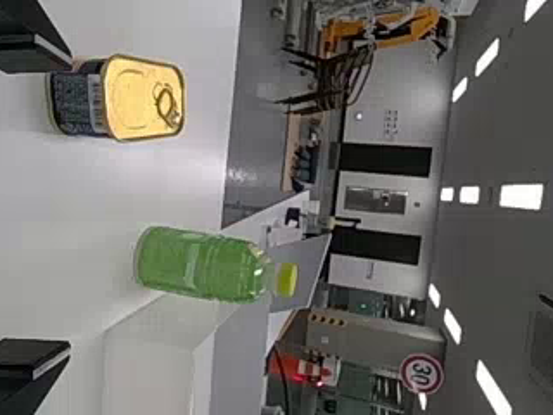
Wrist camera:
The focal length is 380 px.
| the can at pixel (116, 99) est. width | 5.2 centimetres |
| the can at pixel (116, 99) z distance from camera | 24.4 centimetres |
